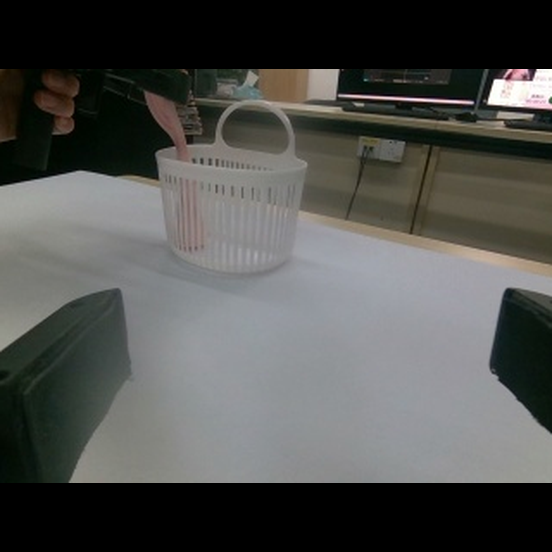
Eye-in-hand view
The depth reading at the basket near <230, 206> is 31 cm.
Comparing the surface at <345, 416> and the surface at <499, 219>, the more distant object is the surface at <499, 219>.
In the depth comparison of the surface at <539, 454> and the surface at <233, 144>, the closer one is the surface at <539, 454>.
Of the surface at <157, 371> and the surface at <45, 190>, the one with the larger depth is the surface at <45, 190>.
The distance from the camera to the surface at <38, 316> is 26 cm.
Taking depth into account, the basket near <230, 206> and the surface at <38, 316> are 16 cm apart.
